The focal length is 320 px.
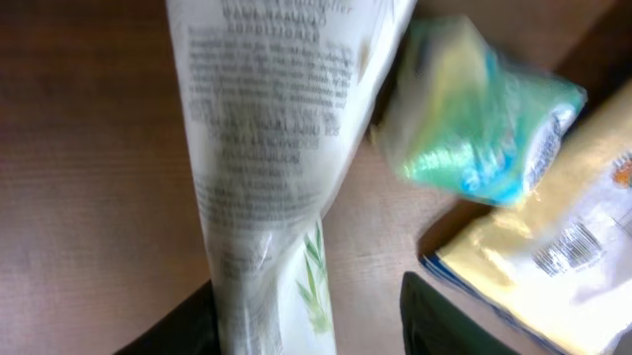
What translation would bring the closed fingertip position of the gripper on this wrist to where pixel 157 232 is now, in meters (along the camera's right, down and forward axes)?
(-0.059, -0.014, 0.024)

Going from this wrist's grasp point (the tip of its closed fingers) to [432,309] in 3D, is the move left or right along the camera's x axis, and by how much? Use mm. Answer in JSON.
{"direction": "right", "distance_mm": 27}

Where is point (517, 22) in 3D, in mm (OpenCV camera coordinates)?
(82, -64, 130)

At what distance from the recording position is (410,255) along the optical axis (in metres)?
0.159

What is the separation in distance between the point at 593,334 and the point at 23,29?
11.20 inches

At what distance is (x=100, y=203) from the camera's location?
0.361ft

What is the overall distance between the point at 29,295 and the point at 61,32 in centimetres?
9.3

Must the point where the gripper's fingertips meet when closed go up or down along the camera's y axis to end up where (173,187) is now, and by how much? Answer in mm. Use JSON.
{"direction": "up", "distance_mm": 30}

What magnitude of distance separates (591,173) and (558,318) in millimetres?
80

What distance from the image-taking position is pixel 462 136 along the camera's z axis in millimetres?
105

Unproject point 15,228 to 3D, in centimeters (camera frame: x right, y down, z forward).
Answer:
(-10.0, 1.7, 10.5)

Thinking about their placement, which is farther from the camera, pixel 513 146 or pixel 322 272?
pixel 322 272

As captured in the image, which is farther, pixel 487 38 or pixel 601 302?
pixel 601 302

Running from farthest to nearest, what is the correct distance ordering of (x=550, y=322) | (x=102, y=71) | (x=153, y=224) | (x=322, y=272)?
(x=550, y=322) > (x=322, y=272) > (x=153, y=224) > (x=102, y=71)

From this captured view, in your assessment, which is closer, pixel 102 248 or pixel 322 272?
pixel 102 248

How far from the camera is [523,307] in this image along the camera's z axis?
15.9 centimetres

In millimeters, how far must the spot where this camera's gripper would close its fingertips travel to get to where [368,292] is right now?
74

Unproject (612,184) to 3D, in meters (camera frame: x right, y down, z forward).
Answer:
(0.132, 0.003, 0.142)

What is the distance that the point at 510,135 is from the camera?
0.360 ft

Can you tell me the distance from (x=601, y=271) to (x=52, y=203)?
23.9 cm

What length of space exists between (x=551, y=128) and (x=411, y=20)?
0.209ft

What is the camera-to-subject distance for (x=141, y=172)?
11.0 cm

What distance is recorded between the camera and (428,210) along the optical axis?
0.152 meters

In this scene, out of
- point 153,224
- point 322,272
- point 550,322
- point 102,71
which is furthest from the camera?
point 550,322

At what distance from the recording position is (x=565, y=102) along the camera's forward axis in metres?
0.113

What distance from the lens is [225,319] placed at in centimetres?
8.2

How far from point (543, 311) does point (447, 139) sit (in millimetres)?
123
